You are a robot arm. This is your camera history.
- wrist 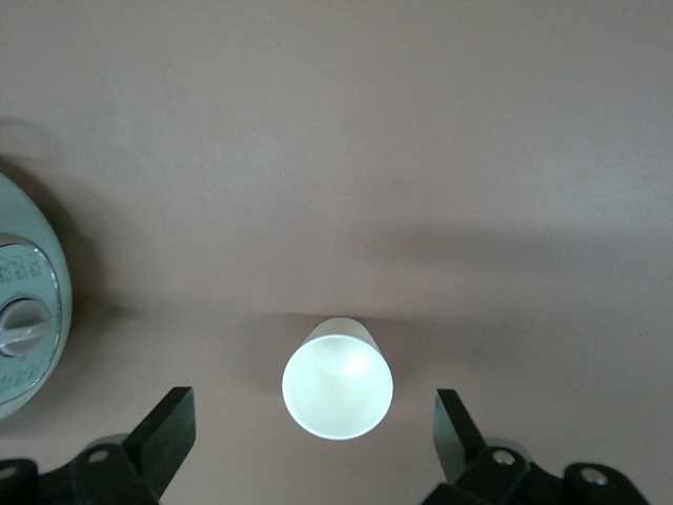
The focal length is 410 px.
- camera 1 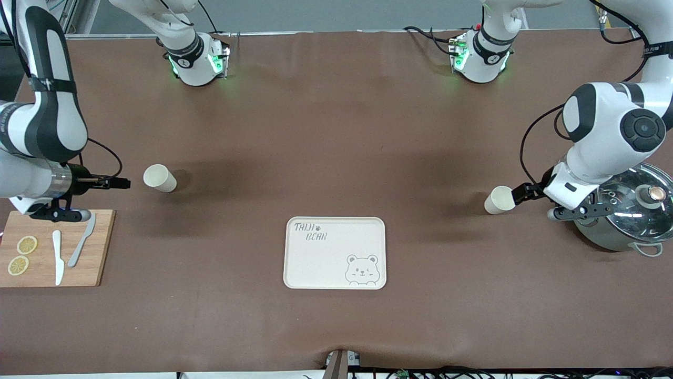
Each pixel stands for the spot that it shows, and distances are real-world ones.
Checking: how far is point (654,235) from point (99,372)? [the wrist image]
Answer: Somewhere around 0.510 m.
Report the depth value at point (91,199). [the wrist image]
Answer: Estimated at 0.355 m.
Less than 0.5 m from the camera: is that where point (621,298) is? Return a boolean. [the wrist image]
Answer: true
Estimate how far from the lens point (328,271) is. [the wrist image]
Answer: The depth is 0.358 m.
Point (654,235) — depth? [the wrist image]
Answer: Roughly 0.346 m.
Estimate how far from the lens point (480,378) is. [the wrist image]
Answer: The camera is 0.367 m from point (480,378).
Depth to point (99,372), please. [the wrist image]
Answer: The depth is 0.376 m.
